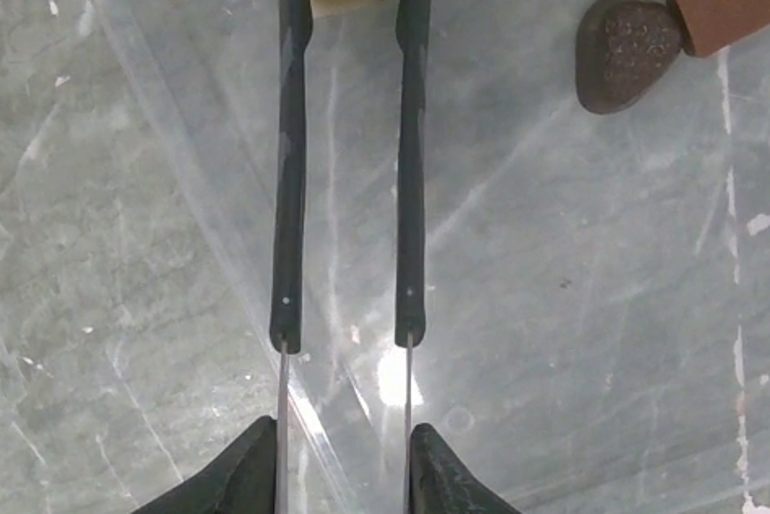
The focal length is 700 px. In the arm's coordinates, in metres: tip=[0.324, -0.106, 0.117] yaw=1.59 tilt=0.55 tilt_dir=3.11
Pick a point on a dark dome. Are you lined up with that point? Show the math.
Dark dome: at (629, 52)
Going straight down, the gripper lands at: (352, 301)
Offset right in the picture ~ 0.081 m
Offset up in the picture ~ 0.080 m
Picture right, in the arm's axes = (cos(yaw), sin(yaw)) = (cos(1.59), sin(1.59)) = (-0.019, 1.000)
Picture up, in the arm's axes = (-sin(yaw), cos(yaw)) = (-1.000, -0.019)
Move = offset right * picture right + offset up * picture up = 0.081 * (-0.019, 1.000) + 0.080 * (-1.000, -0.019) = (-0.082, 0.079) m
New position = tip + move = (0.324, -0.106) + (-0.082, 0.079) = (0.242, -0.027) m
Distance to move = sqrt((-0.082)**2 + 0.079**2) = 0.114 m
Lined up (within 0.02 m)? 0.114 >= 0.02, so no
